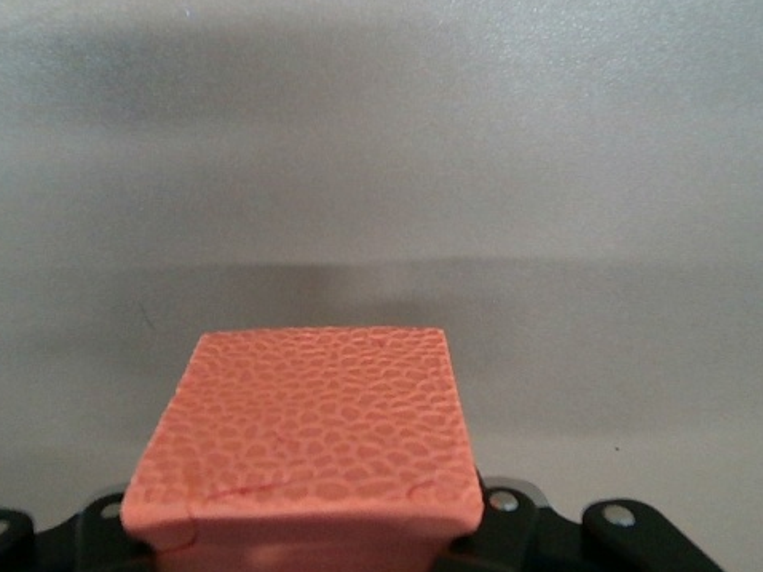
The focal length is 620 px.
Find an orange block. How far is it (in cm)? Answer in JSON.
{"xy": [305, 467], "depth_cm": 10.2}
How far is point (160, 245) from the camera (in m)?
0.21
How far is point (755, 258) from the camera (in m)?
0.21
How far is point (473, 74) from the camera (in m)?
0.20
